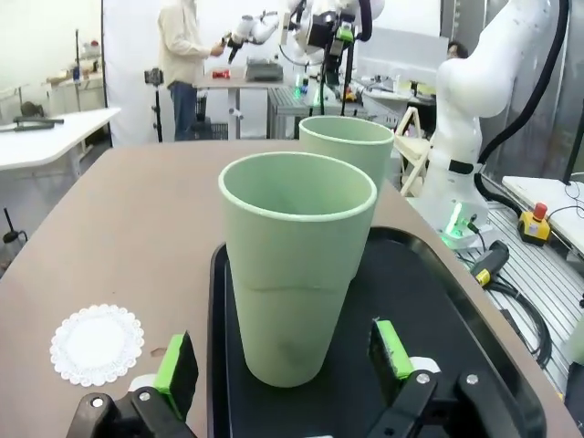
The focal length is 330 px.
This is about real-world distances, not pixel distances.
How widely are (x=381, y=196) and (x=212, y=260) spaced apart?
1.037 feet

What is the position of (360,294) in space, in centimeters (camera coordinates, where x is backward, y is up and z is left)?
(-33.3, -7.2, -7.7)

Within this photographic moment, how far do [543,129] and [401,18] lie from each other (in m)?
1.668

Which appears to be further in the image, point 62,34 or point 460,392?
point 62,34

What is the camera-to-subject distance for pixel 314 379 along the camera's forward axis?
0.244 metres

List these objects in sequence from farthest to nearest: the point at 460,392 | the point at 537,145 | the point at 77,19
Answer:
1. the point at 77,19
2. the point at 537,145
3. the point at 460,392

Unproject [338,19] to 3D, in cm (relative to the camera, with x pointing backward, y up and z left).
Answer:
(-49.9, 35.9, -8.9)

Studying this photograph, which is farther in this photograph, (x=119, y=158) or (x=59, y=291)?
(x=119, y=158)

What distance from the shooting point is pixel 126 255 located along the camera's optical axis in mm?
371

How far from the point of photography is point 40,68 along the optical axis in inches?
128.64

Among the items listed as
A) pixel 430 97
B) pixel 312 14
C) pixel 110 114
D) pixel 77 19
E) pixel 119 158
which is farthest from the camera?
pixel 77 19

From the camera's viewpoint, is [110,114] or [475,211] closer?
[475,211]

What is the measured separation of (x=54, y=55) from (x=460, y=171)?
15.997ft

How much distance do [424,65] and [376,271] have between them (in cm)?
203.6

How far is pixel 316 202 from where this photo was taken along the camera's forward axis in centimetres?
22.7

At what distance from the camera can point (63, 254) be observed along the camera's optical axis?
0.360 metres

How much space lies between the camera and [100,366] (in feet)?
0.772

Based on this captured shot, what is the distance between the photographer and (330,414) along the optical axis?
0.216 metres

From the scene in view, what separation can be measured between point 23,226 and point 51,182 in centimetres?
84.7

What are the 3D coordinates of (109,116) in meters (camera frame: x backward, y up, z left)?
(-1.091, 0.413, 0.673)

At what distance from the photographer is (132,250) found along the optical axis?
38.0 centimetres

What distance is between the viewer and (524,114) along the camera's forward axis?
0.525 m

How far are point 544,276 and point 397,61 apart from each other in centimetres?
183.0
